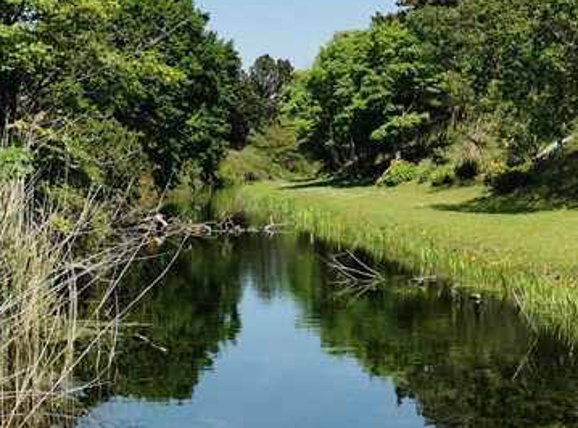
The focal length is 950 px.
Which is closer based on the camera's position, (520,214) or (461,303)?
(461,303)

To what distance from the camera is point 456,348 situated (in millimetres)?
16557

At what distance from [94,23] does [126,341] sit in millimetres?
10342

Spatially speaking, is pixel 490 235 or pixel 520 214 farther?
pixel 520 214

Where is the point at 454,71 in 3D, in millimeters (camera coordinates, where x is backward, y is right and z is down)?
(-61123, 10574, -9049)

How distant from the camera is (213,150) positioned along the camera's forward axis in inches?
2615

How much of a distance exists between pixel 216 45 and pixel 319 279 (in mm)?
44088

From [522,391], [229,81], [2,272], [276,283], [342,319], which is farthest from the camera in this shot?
[229,81]

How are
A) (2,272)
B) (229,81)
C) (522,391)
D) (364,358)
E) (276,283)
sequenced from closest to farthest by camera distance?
(2,272) < (522,391) < (364,358) < (276,283) < (229,81)

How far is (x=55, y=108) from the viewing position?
867 inches

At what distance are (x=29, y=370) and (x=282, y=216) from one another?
36.4 meters

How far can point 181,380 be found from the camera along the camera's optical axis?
589 inches

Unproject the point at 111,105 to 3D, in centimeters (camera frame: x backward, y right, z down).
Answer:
(-2930, -546, -333)

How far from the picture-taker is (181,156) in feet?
198

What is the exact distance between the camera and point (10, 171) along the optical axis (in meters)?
10.5

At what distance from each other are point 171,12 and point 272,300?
129 feet

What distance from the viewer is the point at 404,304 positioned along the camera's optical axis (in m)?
21.2

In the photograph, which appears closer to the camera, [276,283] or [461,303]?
[461,303]

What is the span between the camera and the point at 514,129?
4283 cm

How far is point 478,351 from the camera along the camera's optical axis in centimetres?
1623

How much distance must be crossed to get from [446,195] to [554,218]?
1492cm

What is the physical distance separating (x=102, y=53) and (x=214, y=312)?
7.55m

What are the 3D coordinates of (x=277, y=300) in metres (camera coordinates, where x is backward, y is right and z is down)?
(-23.53, -0.28, 2.16)
